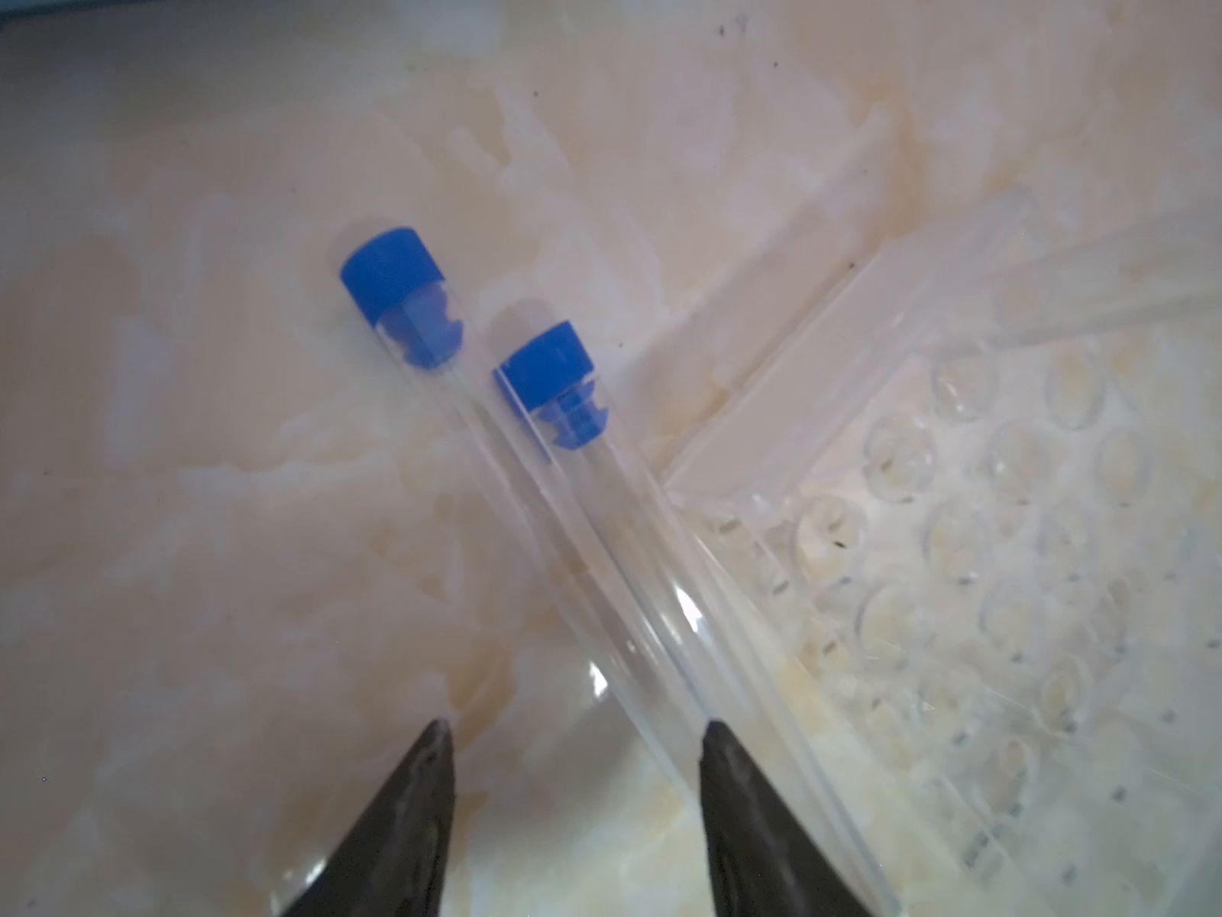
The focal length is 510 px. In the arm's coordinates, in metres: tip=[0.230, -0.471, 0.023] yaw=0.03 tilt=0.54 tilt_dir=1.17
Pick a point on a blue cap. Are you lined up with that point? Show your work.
Blue cap: at (549, 367)
Where the gripper would land: (554, 720)
Error right in the picture ≈ -0.003 m
Error up in the picture ≈ 0.066 m
Picture right, in the arm's axes = (cos(yaw), sin(yaw)) = (cos(0.03), sin(0.03)) = (1.000, 0.030)
Picture up, in the arm's axes = (-sin(yaw), cos(yaw)) = (-0.030, 1.000)
Move = error right * picture right + error up * picture up = -0.003 * (1.000, 0.030) + 0.066 * (-0.030, 1.000) = (-0.005, 0.066) m
Goal = tip + move = (0.230, -0.471) + (-0.005, 0.066) = (0.225, -0.405) m
Distance to move = sqrt((-0.005)^2 + 0.066^2) = 0.066 m
Lined up (within 0.02 m)? 0.066 >= 0.02, so no
